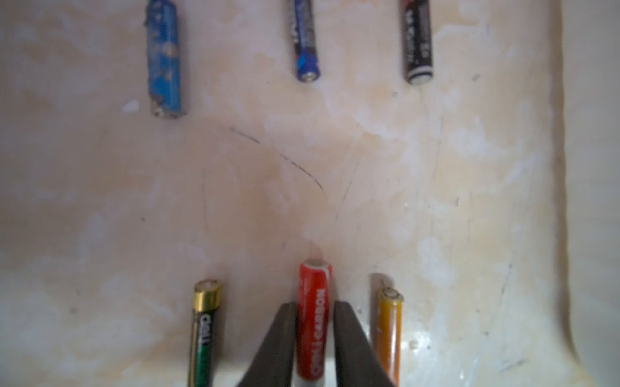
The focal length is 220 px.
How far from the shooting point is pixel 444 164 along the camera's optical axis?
104 mm

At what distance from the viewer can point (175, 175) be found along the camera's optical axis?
9.4cm

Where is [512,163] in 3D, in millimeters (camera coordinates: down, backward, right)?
(-13, -107, 98)

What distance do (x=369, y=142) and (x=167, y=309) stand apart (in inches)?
4.50

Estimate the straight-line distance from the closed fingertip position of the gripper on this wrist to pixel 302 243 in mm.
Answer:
29

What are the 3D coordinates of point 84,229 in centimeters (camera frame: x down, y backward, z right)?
(1.5, -9.2, -9.7)

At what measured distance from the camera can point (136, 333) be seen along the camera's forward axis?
9.5 centimetres

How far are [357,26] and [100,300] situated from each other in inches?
6.29

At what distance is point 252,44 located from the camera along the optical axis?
0.096 m

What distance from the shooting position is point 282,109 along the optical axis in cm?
9.8

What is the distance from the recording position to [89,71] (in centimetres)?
9.1

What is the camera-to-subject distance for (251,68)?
0.315 feet

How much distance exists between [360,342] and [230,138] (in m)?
0.089

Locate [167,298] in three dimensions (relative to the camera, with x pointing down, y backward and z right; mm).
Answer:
(44, -95, -64)

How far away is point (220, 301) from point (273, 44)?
110 mm

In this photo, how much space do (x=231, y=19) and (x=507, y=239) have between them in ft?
0.530

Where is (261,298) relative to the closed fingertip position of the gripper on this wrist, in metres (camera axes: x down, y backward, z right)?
(-0.005, -0.004, -0.024)

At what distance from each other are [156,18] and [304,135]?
2.76 inches

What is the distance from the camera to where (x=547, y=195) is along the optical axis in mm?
109

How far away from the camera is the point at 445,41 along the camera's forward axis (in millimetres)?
103

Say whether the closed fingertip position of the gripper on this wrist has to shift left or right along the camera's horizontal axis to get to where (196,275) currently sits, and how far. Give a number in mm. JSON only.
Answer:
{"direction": "left", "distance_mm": 52}

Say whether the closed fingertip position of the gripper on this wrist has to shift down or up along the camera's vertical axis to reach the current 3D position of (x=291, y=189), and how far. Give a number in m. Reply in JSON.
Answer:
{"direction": "up", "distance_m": 0.051}
